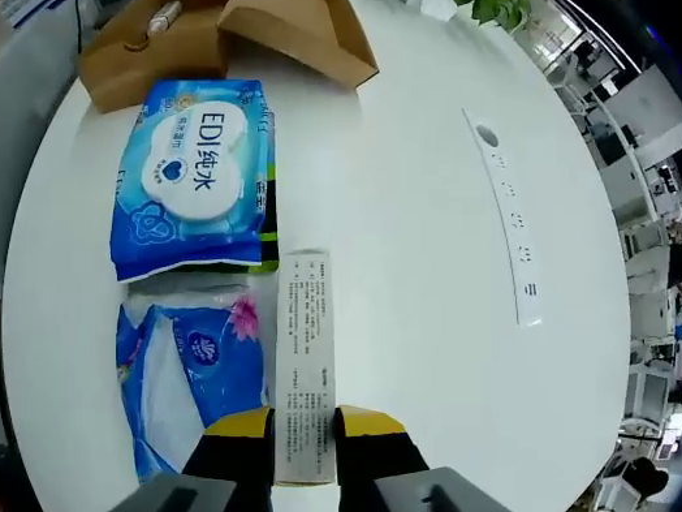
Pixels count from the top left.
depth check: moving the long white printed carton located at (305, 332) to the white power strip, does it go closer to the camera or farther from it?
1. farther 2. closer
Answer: 1
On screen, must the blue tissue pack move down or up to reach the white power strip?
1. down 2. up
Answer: 2
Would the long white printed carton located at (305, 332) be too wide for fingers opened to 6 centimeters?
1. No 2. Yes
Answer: 1
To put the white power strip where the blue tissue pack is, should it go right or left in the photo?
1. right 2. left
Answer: 2
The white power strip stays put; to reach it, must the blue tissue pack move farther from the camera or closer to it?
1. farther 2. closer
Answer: 1
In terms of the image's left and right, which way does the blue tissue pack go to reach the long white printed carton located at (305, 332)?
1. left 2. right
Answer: 2
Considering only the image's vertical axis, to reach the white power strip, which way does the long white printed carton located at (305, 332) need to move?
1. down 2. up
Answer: 2
